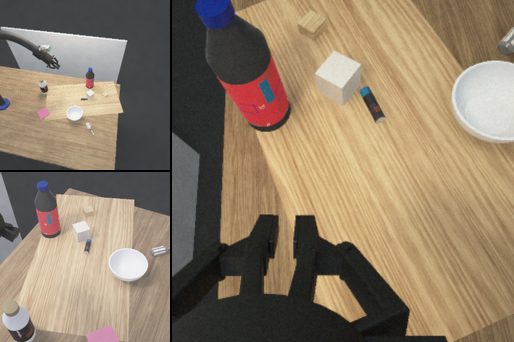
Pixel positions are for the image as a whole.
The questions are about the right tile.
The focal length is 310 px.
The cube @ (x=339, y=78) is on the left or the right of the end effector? Right
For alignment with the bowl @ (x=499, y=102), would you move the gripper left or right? Right
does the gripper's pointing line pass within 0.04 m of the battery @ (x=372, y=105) No
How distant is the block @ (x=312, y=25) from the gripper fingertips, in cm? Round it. 37 cm
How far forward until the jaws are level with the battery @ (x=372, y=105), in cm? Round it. 26 cm
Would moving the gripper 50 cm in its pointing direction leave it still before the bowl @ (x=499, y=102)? No
